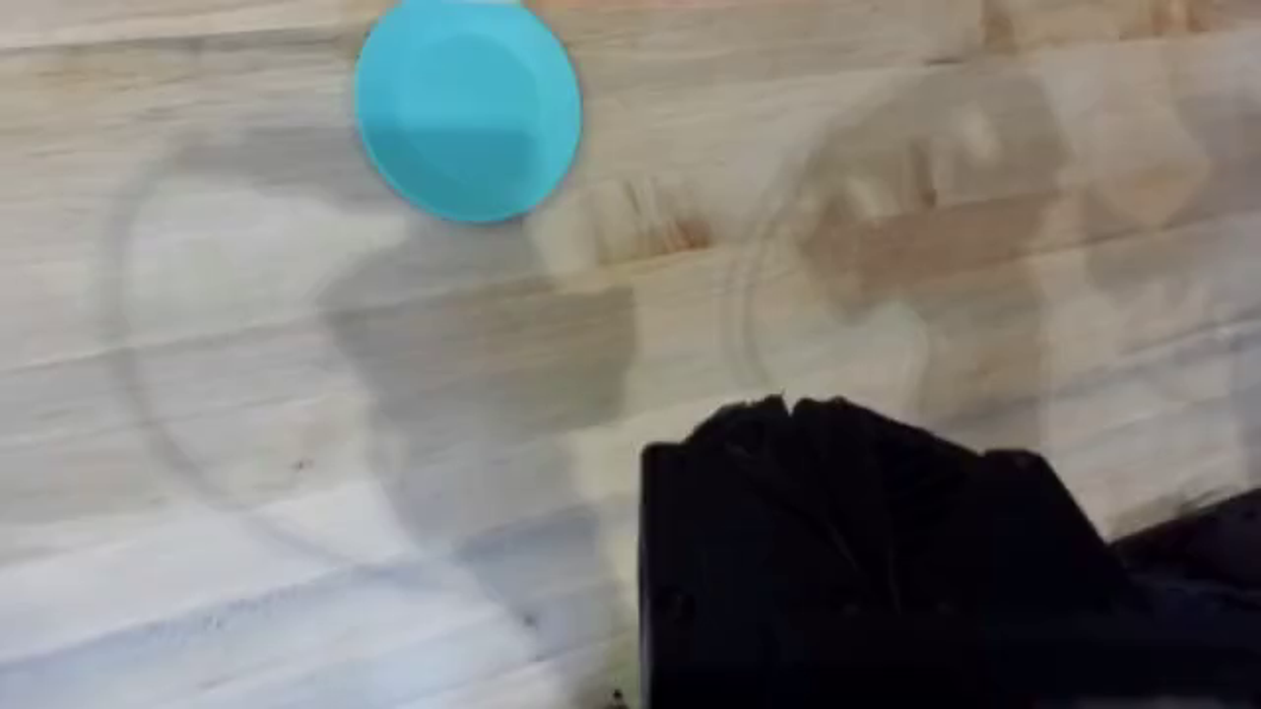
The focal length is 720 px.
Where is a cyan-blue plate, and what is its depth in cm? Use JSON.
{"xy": [465, 81], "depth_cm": 37.1}
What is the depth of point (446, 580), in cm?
41.3
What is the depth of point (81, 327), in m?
0.34
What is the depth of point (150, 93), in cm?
33.4
